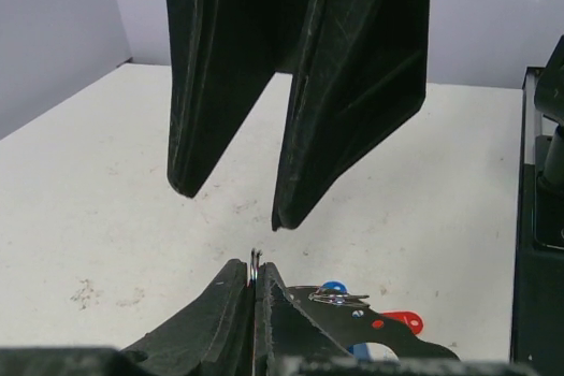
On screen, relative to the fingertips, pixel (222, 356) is lower.
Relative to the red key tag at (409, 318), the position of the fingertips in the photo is higher.
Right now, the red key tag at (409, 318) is 0.25 m from the gripper tips.
